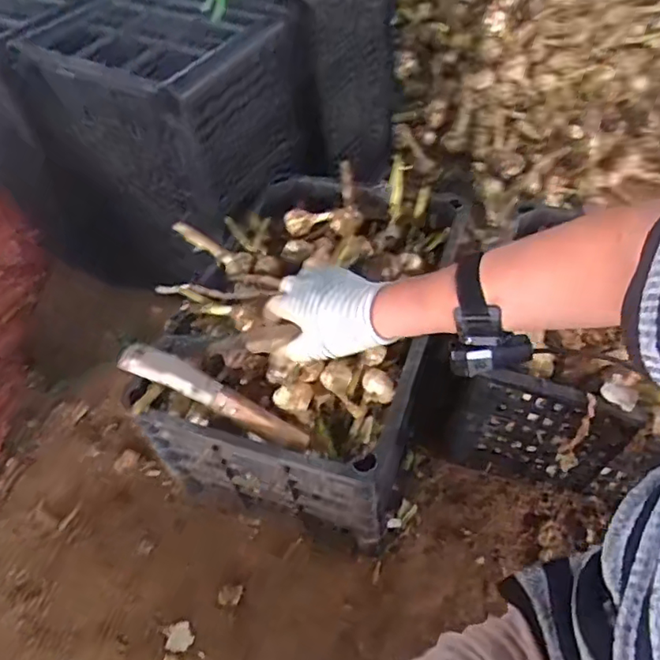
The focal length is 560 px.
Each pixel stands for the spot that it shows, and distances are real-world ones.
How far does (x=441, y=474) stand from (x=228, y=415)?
0.331 metres

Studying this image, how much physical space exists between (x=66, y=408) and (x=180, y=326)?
0.322m

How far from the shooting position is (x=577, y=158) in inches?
43.68

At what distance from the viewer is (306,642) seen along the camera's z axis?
0.643 metres

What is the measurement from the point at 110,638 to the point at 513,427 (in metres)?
0.541

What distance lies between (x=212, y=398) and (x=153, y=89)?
1.148ft

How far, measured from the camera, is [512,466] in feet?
2.475

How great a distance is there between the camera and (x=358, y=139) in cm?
101.8

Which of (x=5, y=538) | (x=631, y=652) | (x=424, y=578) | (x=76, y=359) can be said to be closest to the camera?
(x=631, y=652)

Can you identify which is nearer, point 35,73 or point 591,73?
point 35,73

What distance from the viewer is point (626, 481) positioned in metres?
0.685

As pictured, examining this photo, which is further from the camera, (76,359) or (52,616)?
(76,359)

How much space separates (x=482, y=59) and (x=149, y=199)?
807 millimetres

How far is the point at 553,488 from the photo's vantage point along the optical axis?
29.07 inches

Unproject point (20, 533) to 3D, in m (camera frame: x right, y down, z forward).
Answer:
(-0.415, 0.272, 0.747)

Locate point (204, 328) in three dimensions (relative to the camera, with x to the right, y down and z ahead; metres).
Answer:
(-0.151, -0.001, 0.671)

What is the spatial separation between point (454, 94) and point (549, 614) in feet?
3.729

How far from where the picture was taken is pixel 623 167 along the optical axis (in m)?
1.138

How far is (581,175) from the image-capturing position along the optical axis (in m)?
1.093

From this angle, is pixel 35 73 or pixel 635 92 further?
pixel 635 92

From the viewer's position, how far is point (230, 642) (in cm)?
66.0

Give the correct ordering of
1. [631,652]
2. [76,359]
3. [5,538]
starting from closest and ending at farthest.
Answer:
[631,652], [5,538], [76,359]

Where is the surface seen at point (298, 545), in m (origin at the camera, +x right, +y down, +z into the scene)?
(-0.039, 0.271, 0.700)
